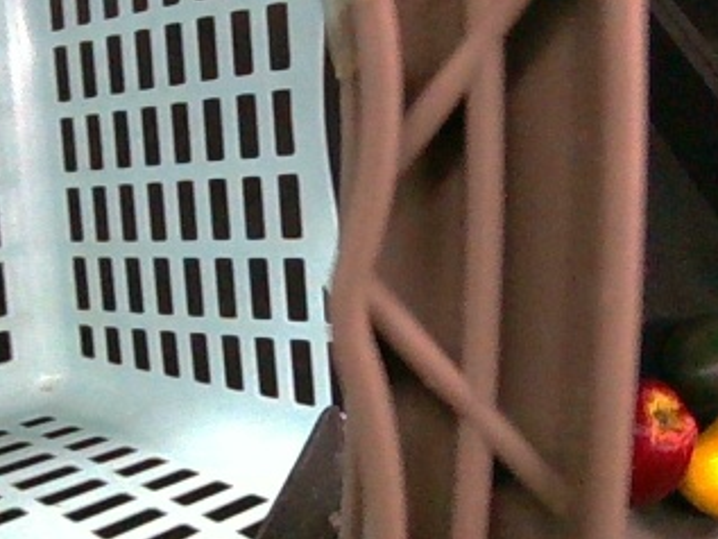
The distance between the camera and the dark green fruit at 707,356 comes out to 692mm.
The distance between the lens and the red apple at 662,438 is 576mm.
The estimated depth of the point at 100,243 from the camera is 335mm.
The z-distance from the camera to the point at 551,229 is 68mm.
In this image, the depth of the point at 73,399 is roughly 340mm.
